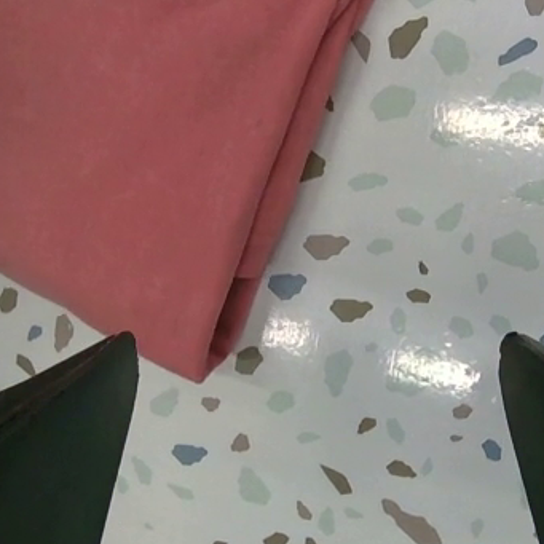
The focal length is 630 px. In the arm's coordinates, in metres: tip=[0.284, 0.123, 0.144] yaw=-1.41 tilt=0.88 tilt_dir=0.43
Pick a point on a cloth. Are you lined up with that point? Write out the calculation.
Cloth: pixel (91, 125)
Where the gripper would land if lowered vertically: (412, 303)
Offset right in the picture ≈ -0.147 m
Offset up in the picture ≈ 0.083 m
Picture right, in the arm's axes = (cos(yaw), sin(yaw)) = (cos(-1.41), sin(-1.41)) = (0.160, -0.987)
Picture up, in the arm's axes = (-sin(yaw), cos(yaw)) = (0.987, 0.160)
Move = offset right * picture right + offset up * picture up = -0.147 * (0.160, -0.987) + 0.083 * (0.987, 0.160) = (0.058, 0.158) m
New position = tip + move = (0.284, 0.123) + (0.058, 0.158) = (0.342, 0.281) m
Distance to move = sqrt(0.058^2 + 0.158^2) = 0.168 m
Lined up (within 0.02 m)? 0.168 >= 0.02, so no
